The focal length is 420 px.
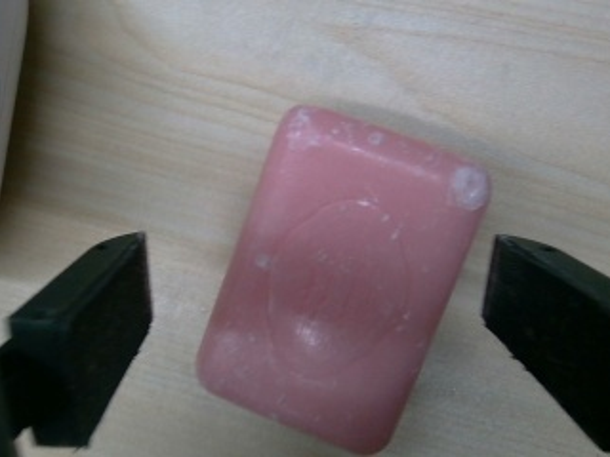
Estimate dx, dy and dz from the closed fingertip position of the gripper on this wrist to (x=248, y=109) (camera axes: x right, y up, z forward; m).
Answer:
(-0.019, 0.043, 0.012)

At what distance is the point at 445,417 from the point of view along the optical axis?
0.129 metres

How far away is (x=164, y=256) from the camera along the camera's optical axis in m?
0.130

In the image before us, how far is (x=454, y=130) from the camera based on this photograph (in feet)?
0.401

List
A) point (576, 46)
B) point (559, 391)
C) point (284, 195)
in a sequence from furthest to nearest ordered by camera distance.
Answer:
point (576, 46), point (284, 195), point (559, 391)

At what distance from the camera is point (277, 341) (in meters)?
0.100

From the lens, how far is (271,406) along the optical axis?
0.336ft

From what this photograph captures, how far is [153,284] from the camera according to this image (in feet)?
0.430

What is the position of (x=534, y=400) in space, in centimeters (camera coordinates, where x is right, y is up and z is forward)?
(6.8, -5.1, 12.7)

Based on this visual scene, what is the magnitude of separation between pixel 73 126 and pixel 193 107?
0.041m

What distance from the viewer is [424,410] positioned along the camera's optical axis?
0.129 meters

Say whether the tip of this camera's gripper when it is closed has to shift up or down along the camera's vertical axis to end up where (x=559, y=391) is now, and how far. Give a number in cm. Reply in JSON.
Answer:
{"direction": "down", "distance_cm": 2.3}

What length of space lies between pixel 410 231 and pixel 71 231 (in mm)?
107

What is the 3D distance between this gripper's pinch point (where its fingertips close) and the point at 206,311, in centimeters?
4.3

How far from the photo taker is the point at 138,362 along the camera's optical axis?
13.3cm

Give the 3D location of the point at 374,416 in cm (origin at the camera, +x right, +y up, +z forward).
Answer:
(1.7, -4.6, 10.1)

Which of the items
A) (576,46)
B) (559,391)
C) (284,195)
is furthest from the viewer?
(576,46)

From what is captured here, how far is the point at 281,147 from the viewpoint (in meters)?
0.099

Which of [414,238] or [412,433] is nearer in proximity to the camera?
[414,238]

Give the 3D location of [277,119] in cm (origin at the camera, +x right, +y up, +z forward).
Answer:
(-0.8, 3.3, 12.5)

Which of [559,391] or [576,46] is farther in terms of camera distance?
[576,46]

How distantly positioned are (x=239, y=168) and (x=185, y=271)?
37 millimetres

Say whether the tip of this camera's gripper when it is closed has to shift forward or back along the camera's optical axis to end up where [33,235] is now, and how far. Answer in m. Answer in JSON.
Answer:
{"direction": "forward", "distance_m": 0.020}

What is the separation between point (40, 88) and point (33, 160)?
24 millimetres

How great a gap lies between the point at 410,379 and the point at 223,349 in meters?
0.046

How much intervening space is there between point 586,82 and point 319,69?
0.074 m

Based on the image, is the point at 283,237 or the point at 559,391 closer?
the point at 559,391
